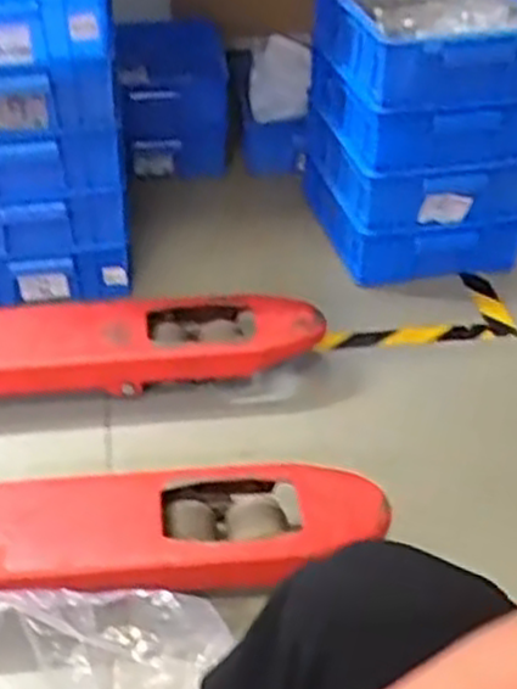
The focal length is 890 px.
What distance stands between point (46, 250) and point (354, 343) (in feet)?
1.712

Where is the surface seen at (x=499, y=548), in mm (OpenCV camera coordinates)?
(379, 323, 1428)

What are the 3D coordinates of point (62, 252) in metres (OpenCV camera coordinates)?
(-0.320, -0.150, 1.454)

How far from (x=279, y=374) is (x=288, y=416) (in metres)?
0.092

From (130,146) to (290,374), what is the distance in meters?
0.705

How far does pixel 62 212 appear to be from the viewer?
4.602 ft

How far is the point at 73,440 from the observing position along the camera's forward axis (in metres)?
1.261

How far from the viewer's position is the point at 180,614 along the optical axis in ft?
2.520

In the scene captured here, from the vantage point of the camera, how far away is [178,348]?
1.282 metres

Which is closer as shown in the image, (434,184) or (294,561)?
(294,561)

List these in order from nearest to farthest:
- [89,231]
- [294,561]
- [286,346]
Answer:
[294,561] < [286,346] < [89,231]

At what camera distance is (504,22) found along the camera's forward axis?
4.678 ft

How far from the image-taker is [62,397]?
50.49 inches

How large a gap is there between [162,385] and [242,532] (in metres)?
0.298

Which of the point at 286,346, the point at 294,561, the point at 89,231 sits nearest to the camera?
the point at 294,561

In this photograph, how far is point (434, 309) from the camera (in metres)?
1.601

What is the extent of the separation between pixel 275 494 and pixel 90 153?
2.008 ft

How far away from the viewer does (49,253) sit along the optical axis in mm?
1454

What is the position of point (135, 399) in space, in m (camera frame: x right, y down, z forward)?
(-0.180, 0.081, 1.300)

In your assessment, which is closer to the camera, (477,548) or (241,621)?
(241,621)

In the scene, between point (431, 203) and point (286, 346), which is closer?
point (286, 346)

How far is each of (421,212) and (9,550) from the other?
2.904 ft

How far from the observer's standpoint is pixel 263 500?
109.8 cm
